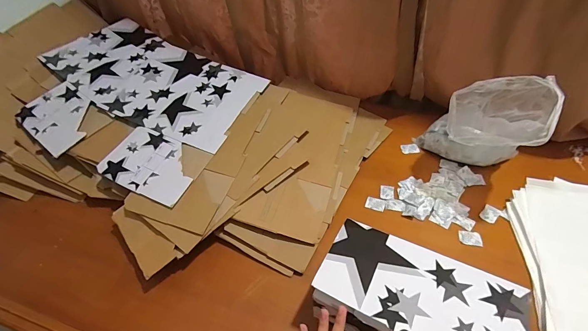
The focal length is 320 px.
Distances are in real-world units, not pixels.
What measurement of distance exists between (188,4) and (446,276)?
3.068 ft

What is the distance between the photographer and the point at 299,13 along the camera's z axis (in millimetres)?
760

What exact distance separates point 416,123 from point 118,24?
3.091 feet

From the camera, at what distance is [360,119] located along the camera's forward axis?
835 mm

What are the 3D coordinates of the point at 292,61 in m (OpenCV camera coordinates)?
(-0.004, -0.298, 0.913)

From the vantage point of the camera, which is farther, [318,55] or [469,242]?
[318,55]

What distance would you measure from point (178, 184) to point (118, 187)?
0.449 feet

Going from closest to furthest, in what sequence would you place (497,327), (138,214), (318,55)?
(497,327) < (138,214) < (318,55)

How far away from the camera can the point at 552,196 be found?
63.8 centimetres

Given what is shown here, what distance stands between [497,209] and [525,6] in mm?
394

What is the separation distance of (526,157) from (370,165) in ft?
1.21

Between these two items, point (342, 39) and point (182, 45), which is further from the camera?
point (182, 45)

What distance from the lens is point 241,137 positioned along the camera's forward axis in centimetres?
72.8

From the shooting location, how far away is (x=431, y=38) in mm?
707

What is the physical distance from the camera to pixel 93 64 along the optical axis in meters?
0.87

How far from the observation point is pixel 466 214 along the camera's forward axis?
65.1 cm

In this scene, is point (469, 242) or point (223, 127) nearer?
point (469, 242)

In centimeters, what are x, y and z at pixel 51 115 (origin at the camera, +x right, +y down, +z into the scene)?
(-58.7, -12.1, 76.7)

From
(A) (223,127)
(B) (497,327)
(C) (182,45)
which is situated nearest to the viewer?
(B) (497,327)

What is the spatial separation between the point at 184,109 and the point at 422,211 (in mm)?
601

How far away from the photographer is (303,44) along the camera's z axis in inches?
32.76

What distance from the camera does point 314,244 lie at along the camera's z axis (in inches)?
24.37

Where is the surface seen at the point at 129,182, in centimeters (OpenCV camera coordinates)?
(-34.2, 3.5, 66.0)
